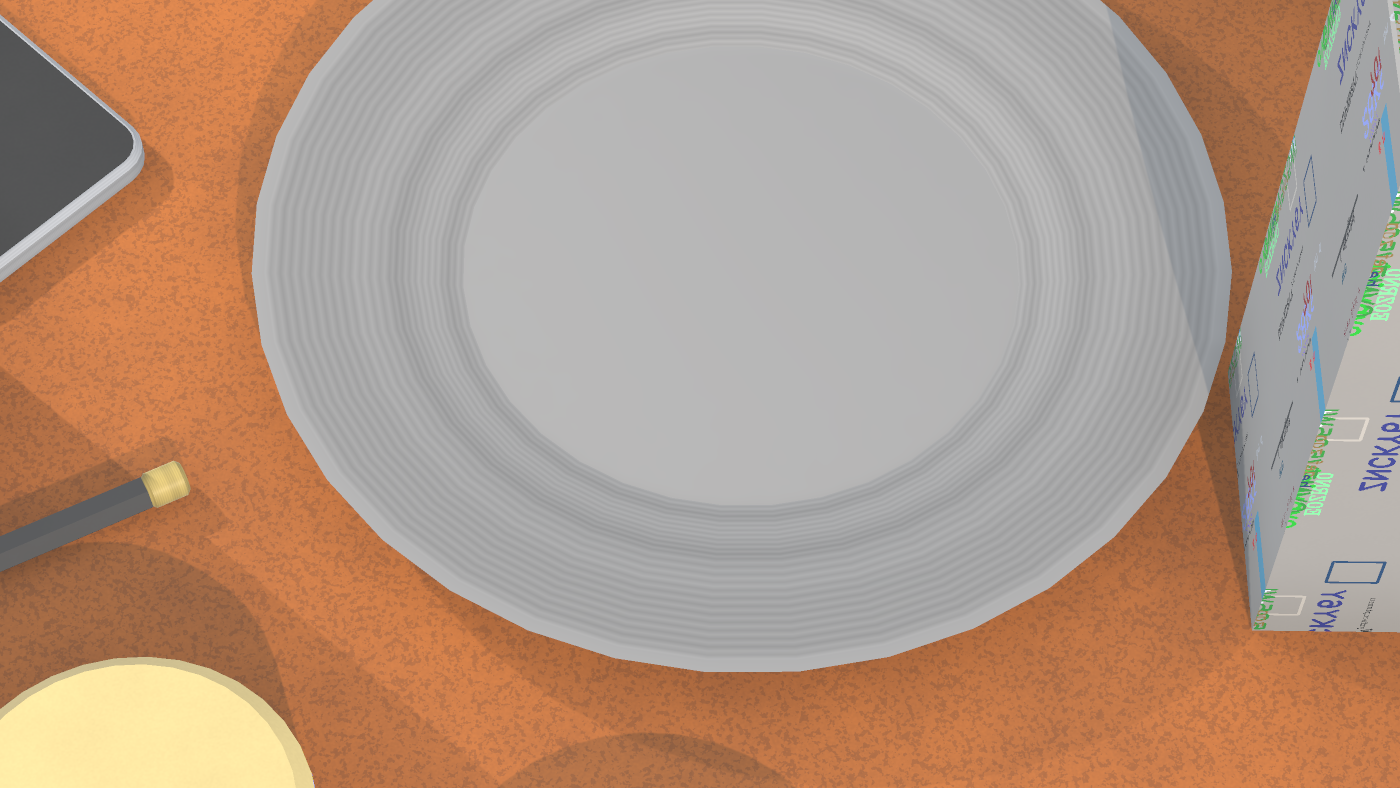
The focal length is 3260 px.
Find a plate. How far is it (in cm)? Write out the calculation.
Location: (742, 308)
Edges: (260, 336), (1225, 336)
Size in pixels = 1225 − 260 = 965 px
Actual size ≈ 24.0 cm
Depth = focal length × actual size / size in pixels = 3260 × 24.0 / 965 = 81.1 cm
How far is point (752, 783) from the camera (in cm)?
76.4
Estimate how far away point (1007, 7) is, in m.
0.872
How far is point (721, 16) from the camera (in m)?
0.877
